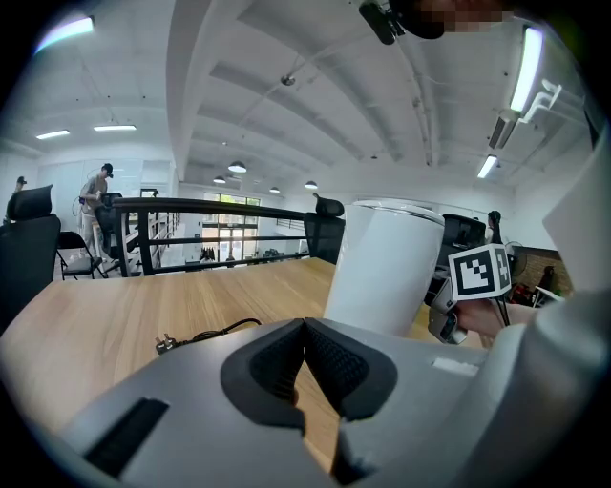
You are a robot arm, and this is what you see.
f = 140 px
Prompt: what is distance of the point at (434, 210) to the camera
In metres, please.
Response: Around 3.777 m.

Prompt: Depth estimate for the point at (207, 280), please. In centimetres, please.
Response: Around 39.6 cm.

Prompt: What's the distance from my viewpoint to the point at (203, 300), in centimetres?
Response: Around 30.8 cm.

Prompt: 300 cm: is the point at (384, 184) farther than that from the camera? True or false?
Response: True.

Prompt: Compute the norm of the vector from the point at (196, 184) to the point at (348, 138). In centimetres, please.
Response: Around 651.0 cm.

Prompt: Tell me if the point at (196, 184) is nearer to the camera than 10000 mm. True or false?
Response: True.

